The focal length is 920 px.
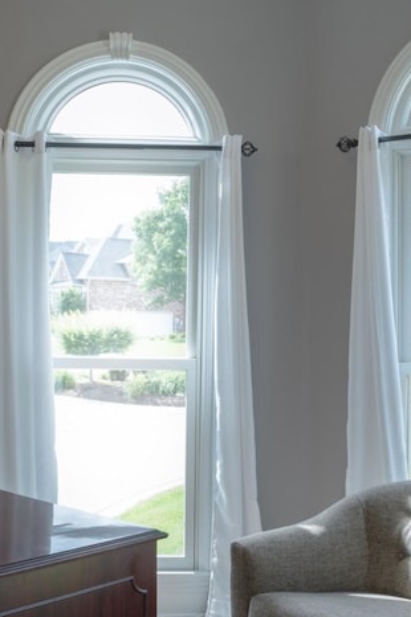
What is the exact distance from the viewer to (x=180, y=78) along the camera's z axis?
13.4ft

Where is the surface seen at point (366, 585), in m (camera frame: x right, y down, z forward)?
(0.54, 0.93, 3.14)

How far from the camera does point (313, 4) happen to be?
411cm

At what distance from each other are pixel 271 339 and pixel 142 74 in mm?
1344

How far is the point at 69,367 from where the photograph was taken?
4194 mm

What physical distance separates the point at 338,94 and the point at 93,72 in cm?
112

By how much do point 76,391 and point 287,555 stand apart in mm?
1562

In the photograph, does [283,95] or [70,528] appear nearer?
[70,528]

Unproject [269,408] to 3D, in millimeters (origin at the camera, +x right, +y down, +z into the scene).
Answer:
(285, 440, 4089)

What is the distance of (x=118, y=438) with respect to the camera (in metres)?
4.20

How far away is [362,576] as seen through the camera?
10.3 ft

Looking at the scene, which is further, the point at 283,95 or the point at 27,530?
the point at 283,95

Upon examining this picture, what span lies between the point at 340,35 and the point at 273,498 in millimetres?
2074

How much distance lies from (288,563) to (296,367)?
127 centimetres

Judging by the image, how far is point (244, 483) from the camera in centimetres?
395

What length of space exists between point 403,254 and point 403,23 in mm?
983

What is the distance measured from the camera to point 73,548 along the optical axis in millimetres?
2349

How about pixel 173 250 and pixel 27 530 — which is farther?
pixel 173 250

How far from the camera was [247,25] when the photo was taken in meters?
4.11

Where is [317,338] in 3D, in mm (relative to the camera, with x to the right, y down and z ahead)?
(496, 130, 4064)

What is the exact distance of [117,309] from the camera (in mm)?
4207
